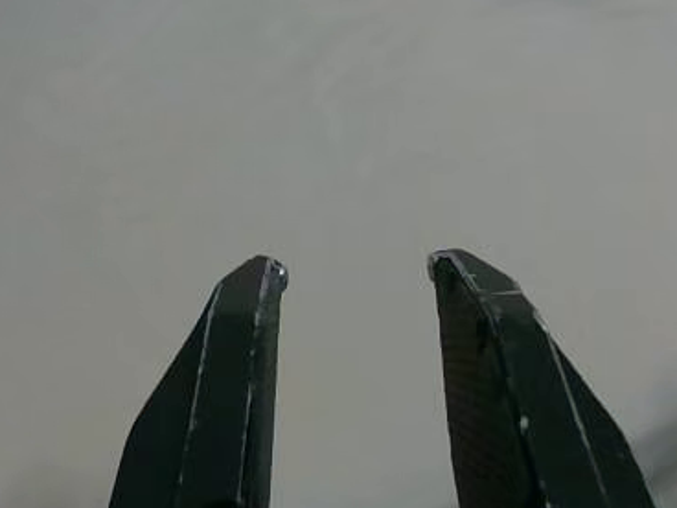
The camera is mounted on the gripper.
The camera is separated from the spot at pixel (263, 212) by 40.9 cm.
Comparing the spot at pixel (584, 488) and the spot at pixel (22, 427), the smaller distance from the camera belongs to the spot at pixel (584, 488).
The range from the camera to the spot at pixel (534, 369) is 8.0 cm.
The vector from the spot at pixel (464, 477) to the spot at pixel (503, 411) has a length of 1.7 cm.
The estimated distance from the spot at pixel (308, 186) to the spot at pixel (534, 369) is 34.2 cm.
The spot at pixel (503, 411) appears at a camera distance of 7.9 cm.
